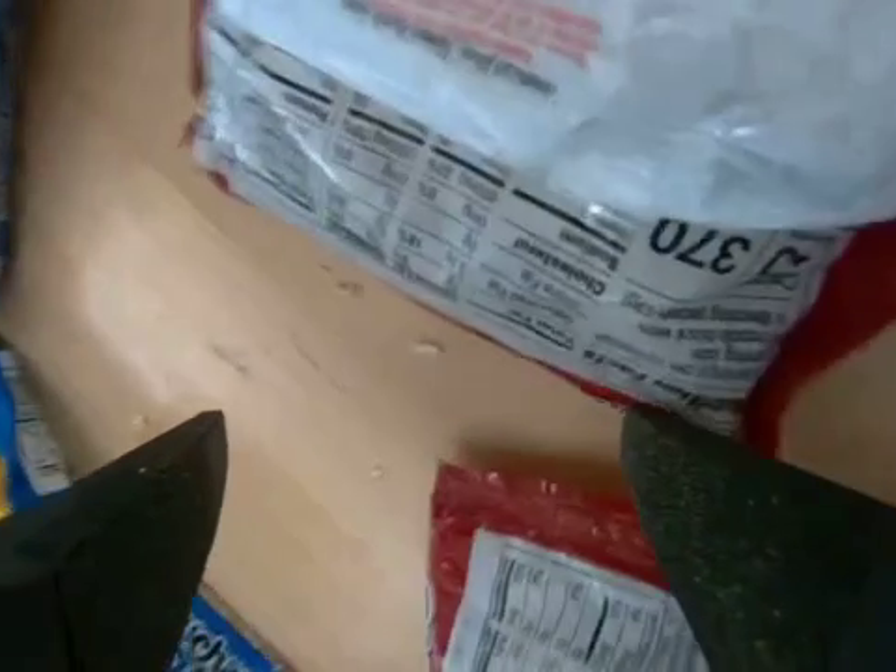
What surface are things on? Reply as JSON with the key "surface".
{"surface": "light brown, wood-like surface"}
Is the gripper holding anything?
No, there is nothing held between its dark jaws.
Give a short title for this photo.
Snack packets below a gripper
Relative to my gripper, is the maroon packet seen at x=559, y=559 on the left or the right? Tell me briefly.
Relative to the end effector, the maroon packet seen at x=559, y=559 falls on the right.
